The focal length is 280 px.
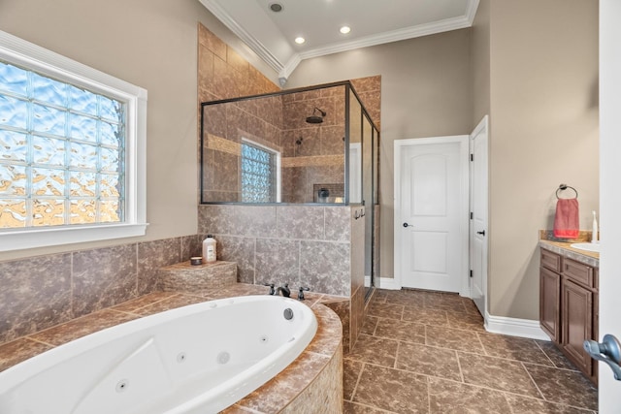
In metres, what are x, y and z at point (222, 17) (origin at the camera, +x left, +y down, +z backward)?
(0.94, -2.02, -3.01)

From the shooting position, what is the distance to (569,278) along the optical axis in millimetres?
2047

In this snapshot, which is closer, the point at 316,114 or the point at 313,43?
the point at 316,114

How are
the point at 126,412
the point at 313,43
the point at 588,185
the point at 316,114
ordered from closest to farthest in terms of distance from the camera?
the point at 126,412, the point at 588,185, the point at 316,114, the point at 313,43

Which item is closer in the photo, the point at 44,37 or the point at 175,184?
the point at 44,37

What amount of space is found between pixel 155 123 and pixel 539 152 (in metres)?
3.33

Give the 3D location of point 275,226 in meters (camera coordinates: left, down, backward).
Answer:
(0.31, 0.17, -2.49)

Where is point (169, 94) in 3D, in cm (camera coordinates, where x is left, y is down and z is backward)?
(123, -98, -247)

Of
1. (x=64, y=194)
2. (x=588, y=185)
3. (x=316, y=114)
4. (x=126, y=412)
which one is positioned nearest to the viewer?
(x=126, y=412)

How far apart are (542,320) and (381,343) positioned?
4.64 ft

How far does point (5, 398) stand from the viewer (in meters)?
1.11

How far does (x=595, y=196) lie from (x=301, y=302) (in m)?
2.63

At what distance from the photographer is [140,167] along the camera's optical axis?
7.22ft

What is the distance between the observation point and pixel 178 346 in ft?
5.76

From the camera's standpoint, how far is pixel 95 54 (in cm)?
190

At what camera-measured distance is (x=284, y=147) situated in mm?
3549

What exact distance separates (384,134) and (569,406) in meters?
3.20

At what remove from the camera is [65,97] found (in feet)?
5.93

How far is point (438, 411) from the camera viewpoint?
165 centimetres

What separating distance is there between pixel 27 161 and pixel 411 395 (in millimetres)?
2702

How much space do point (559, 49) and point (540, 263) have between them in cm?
187

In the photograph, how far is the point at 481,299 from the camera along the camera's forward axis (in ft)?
9.93

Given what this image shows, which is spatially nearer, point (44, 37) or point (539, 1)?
point (44, 37)
